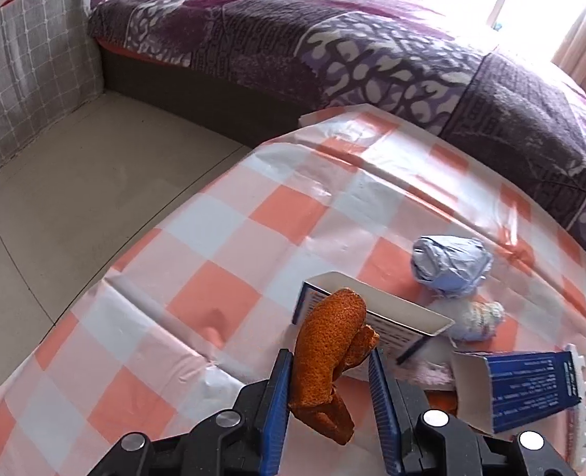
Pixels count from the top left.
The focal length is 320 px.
Which is nearest the camera out of the spot at <515, 90> and the spot at <245, 410>?
Answer:
the spot at <245, 410>
Distance, the spot at <372, 193> to the spot at <245, 410>? Use cm.
Answer:
about 27.6 cm
Which is nearer to the camera, would you say: the spot at <486, 73> or the spot at <372, 193>?
Answer:
the spot at <372, 193>
What's the depth to the spot at <232, 171>? Use cm.
Answer:
about 33.2 cm
Please report the distance between the lens and the spot at <401, 98>. Use cm.
Answer:
about 45.5 cm
what is distance between the spot at <515, 90> and the spot at <232, 171>
Use cm.
Answer:
about 51.1 cm
Judge whether the spot at <367, 62> lies more than 100 cm away from the camera.
Answer:
no
